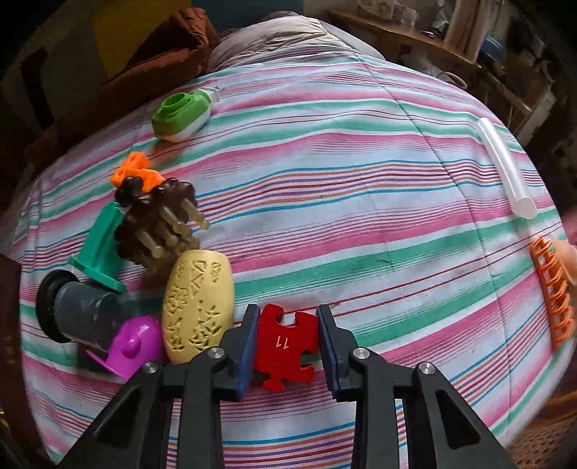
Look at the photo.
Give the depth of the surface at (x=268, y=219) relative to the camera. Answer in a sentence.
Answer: The surface at (x=268, y=219) appears at a camera distance of 15.2cm.
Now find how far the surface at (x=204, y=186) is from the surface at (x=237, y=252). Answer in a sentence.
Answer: The distance of the surface at (x=237, y=252) from the surface at (x=204, y=186) is about 6.8cm.
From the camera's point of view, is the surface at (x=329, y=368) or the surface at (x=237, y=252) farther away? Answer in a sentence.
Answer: Of the pair the surface at (x=237, y=252) and the surface at (x=329, y=368), the one farther out is the surface at (x=237, y=252).
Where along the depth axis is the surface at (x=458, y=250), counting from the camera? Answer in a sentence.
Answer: Along the camera's viewing axis, the surface at (x=458, y=250) is 13.8cm out.
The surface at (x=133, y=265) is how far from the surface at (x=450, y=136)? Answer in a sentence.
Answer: As the crow flies, the surface at (x=450, y=136) to the surface at (x=133, y=265) is 35.2cm.
